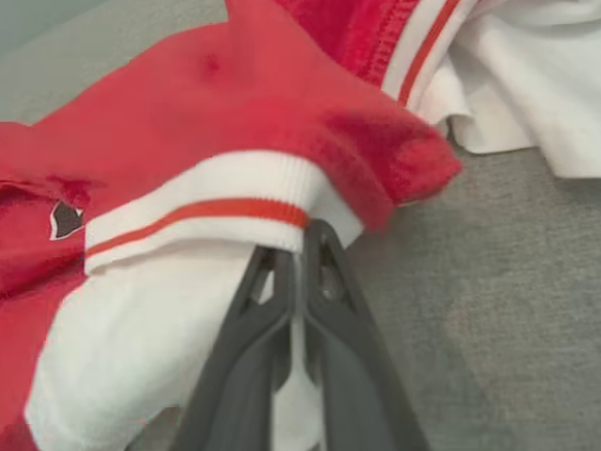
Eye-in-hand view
Compute the depth of the surface at (x=447, y=33) in camera coordinates.
=> 14.8 cm
In this picture, how far from the camera is the surface at (x=554, y=332)?
=> 14.2 cm
Judge whether the surface at (x=568, y=144) lies more than 8 cm away from the camera. (Y/N)
=> Y
Can you tell if the surface at (x=176, y=9) is more than 10 cm away from the camera? (Y/N)
=> Y
How far away does the surface at (x=457, y=99) sit from the point where this was shot?
=> 15.3 cm
